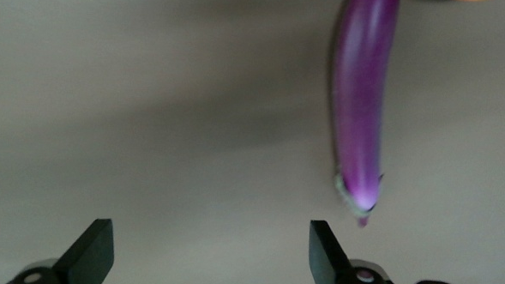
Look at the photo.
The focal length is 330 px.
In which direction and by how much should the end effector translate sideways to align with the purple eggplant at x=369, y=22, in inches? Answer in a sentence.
The off-center distance of the purple eggplant at x=369, y=22 from the gripper centerline is 4.1 in right.
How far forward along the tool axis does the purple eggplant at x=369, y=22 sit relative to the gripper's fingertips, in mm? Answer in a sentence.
Ignoring sideways offset, the purple eggplant at x=369, y=22 is ahead of the fingertips along the approach axis by 74 mm.
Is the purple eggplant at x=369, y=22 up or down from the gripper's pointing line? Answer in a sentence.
For pointing at the purple eggplant at x=369, y=22, the required vertical shift in gripper coordinates is up.
